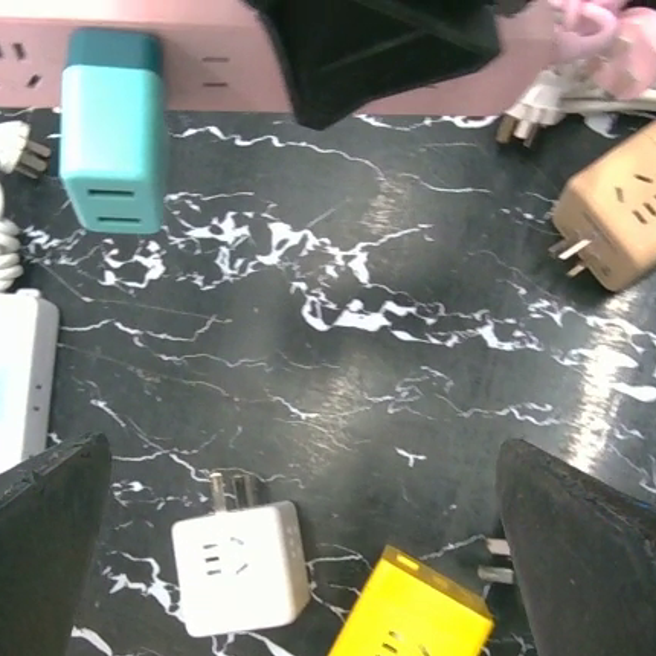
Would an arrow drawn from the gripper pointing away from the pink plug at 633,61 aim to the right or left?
left
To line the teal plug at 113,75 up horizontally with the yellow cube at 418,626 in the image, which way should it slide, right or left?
right
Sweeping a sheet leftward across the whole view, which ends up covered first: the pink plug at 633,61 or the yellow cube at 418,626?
the pink plug
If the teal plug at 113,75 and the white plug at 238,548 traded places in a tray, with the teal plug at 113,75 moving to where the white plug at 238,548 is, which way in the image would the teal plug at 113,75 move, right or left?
right
